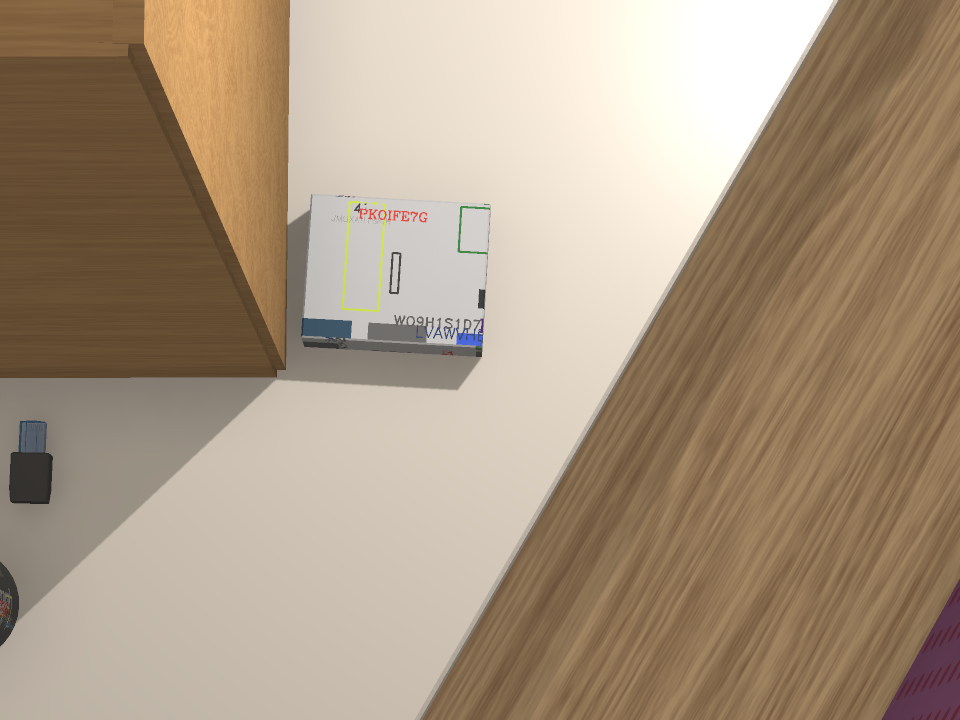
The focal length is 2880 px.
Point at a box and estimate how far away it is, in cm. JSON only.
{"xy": [396, 275], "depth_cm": 133.1}
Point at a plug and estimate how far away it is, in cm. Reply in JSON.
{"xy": [31, 466], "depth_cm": 133.3}
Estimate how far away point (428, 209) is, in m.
1.336
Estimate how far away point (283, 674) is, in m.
1.329
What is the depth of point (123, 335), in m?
1.238
